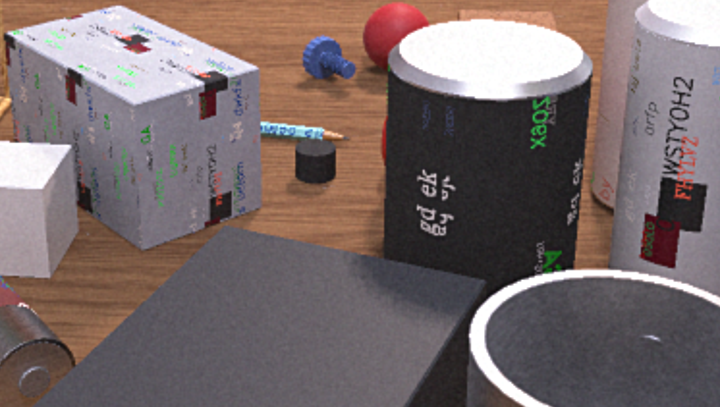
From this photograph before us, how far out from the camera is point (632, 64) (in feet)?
1.511

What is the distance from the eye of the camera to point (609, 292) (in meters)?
0.351

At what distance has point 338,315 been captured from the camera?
1.369 ft

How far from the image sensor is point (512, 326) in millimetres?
344

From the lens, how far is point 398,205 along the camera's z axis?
492mm

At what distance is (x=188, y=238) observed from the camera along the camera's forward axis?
0.581m

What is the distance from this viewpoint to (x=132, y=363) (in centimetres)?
39.0

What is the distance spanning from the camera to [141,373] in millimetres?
386

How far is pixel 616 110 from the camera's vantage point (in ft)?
1.923
